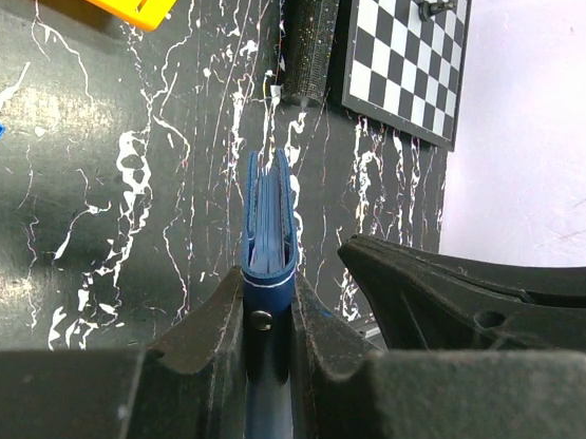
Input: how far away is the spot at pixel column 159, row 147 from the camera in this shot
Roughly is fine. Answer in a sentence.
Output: The camera is 30 cm from the spot at pixel column 159, row 147.
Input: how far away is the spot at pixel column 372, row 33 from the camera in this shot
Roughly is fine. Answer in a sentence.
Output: The camera is 46 cm from the spot at pixel column 372, row 33.
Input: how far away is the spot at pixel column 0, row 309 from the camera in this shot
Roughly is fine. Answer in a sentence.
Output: The camera is 23 cm from the spot at pixel column 0, row 309.
